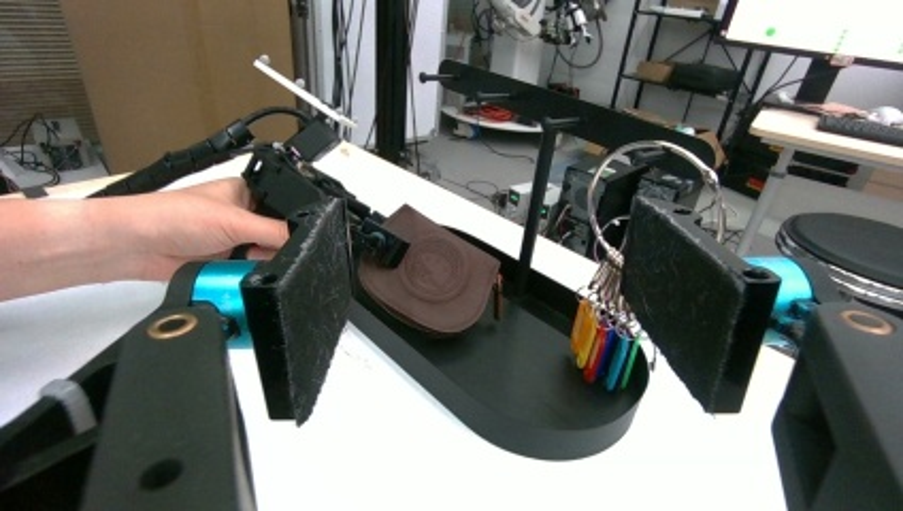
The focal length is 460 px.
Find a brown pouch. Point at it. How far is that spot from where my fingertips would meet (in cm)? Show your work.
Where the fingertips would meet: at (487, 281), depth ~ 11.2 cm
Brown pouch: at (433, 292), depth ~ 37.3 cm
Ahead = object depth - fingertip depth = 37.3 - 11.2 = 26.1 cm
Right of the fingertips ~ -2.3 cm
Down from the fingertips ~ 2.4 cm
Total distance = sqrt(ahead**2 + right**2 + down**2) = sqrt(26.1**2 + (-2.3)**2 + 2.4**2) = 26.3 cm
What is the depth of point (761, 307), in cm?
7.3
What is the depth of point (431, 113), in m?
2.63
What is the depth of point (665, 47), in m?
2.96
